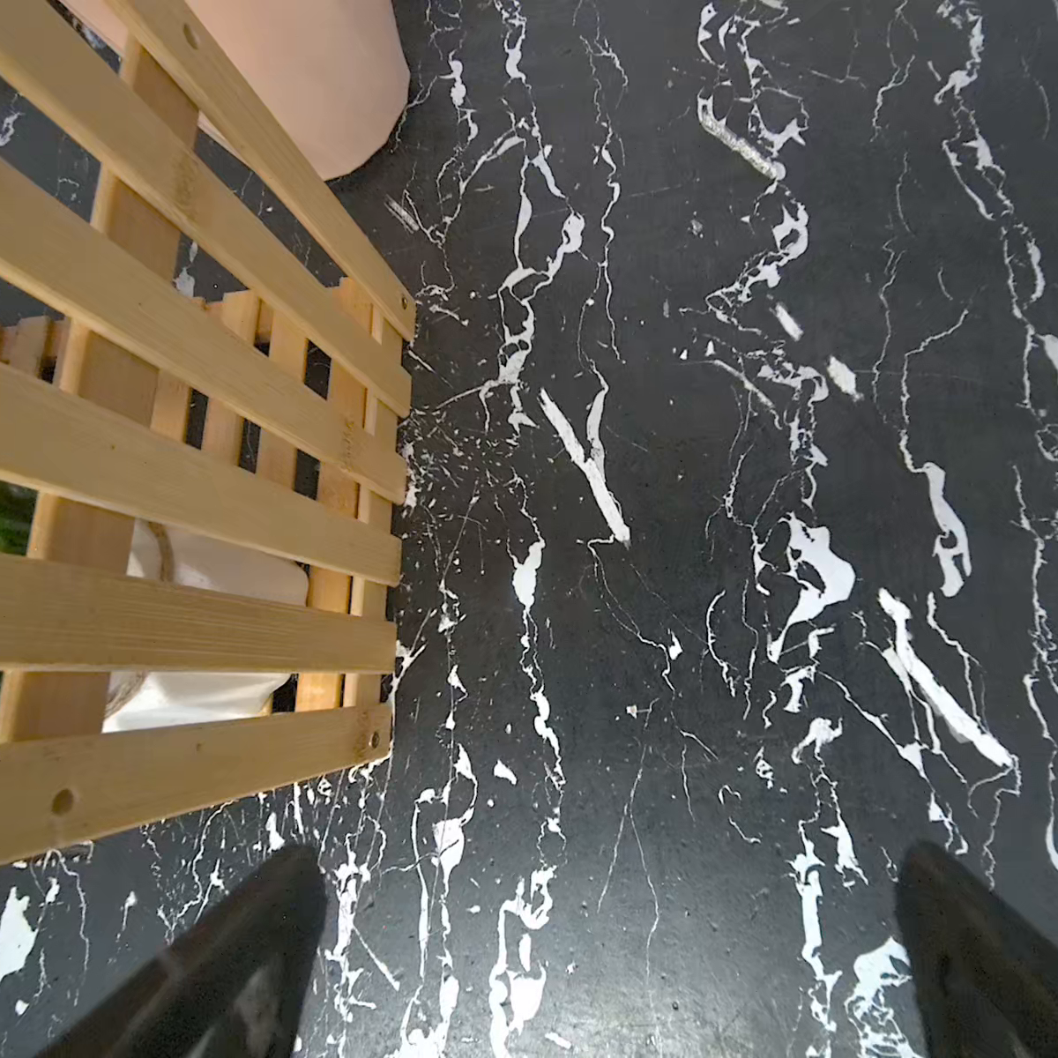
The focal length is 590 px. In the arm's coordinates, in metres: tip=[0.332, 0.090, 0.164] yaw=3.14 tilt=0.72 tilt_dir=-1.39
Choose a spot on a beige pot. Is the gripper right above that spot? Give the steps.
Beige pot: at (315, 53)
Going straight down, the gripper lands at: (671, 764)
Gap right in the picture ~ -0.147 m
Gap up in the picture ~ 0.281 m
Picture right, in the arm's axes = (cos(yaw), sin(yaw)) = (cos(3.14), sin(3.14)) = (-1.000, 0.002)
Picture up, in the arm's axes = (-sin(yaw), cos(yaw)) = (-0.002, -1.000)
Move = gap right * picture right + gap up * picture up = -0.147 * (-1.000, 0.002) + 0.281 * (-0.002, -1.000) = (0.146, -0.281) m
Target = tip + move = (0.332, 0.090) + (0.146, -0.281) = (0.478, -0.191) m
Distance to move = sqrt(0.146**2 + (-0.281)**2) = 0.317 m
Lined up (within 0.02 m)? 0.317 >= 0.02, so no
